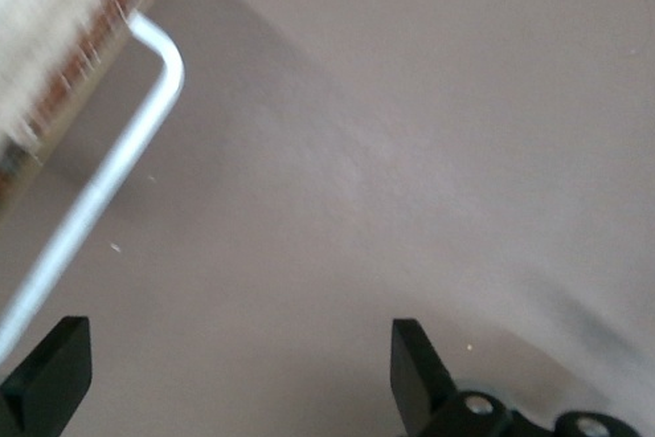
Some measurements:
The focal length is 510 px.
- The handle near <97, 213>: lateral and vertical shift needed to align the TCP (m)? Number only. Count right and down as positive.
= (-0.110, -0.003)
- What forward distance along the tool axis separates the fingertips from the handle near <97, 213> (m)? Number only.
= 0.187
